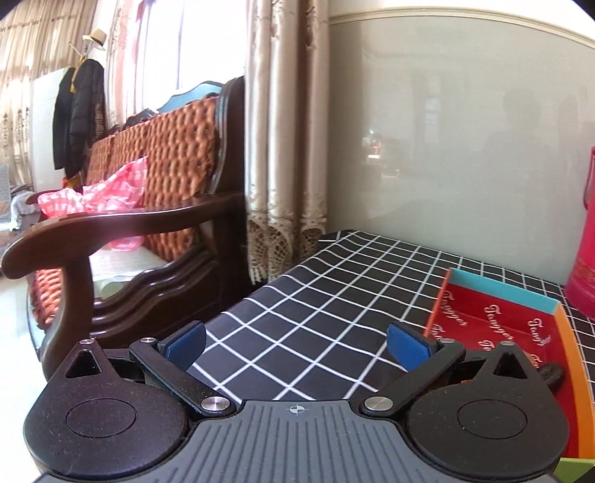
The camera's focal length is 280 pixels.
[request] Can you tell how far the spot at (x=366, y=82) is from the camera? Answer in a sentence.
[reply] The spot at (x=366, y=82) has a depth from the camera of 516 mm.
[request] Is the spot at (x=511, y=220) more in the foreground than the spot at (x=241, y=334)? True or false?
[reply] False.
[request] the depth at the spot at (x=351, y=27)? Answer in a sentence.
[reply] As far as I can tell, the spot at (x=351, y=27) is 479 mm from the camera.
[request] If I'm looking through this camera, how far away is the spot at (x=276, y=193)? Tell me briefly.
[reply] The depth of the spot at (x=276, y=193) is 549 mm.
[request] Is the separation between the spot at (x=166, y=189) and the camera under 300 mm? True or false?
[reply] False.
